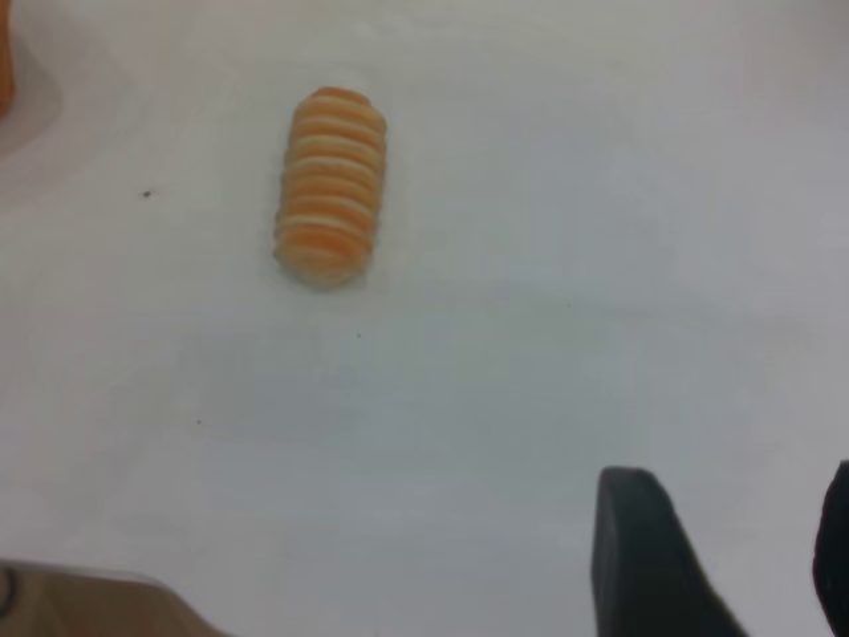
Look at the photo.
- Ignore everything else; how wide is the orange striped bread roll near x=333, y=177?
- 60 mm.
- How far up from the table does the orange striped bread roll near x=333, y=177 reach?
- 41 mm.
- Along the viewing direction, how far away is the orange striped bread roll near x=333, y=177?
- 497 mm.
